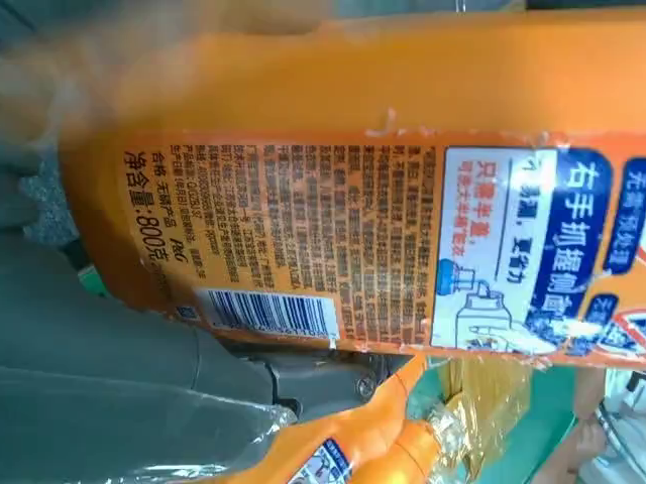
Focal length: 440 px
How do point (390, 451) and point (628, 419) compare, which is closer to the camera?
=> Point (390, 451)
How far apart are point (359, 443) and point (631, 432) in real space, point to point? Report lengths in m.
=> 0.916 meters
Camera-to-point (631, 432) range? Report lengths in m.
=> 0.881 meters
What's the z-distance of point (447, 410) from the camera? Report lengths in m.
=> 0.394 meters
Estimate depth: point (414, 428). Report lengths in m.
=> 0.370 meters
